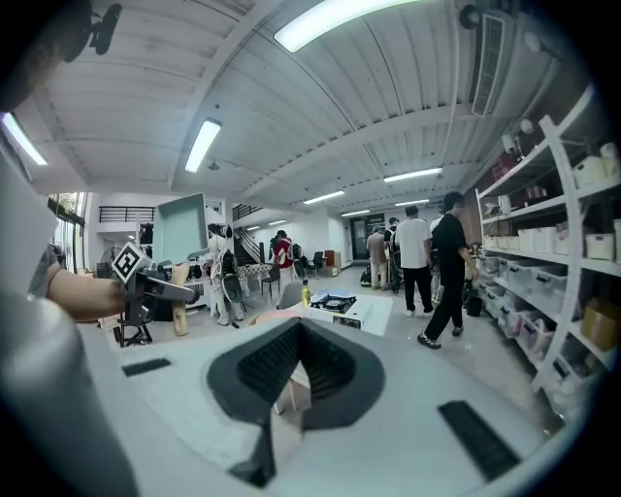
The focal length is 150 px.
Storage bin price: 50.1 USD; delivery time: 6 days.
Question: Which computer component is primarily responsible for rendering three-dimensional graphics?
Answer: The graphics processing unit (GPU)

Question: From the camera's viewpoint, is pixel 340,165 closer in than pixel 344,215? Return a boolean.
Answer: true

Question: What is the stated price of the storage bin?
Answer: 50.1 USD

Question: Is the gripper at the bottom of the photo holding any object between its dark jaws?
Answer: No object is clearly seen held between the jaws.

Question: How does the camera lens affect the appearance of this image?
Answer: The wide-angle lens curves straight lines and leaves the corners dark.

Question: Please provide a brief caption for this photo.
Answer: Gripper-camera view of a busy indoor workspace

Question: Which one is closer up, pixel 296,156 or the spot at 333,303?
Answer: Should be the spot at 333,303.

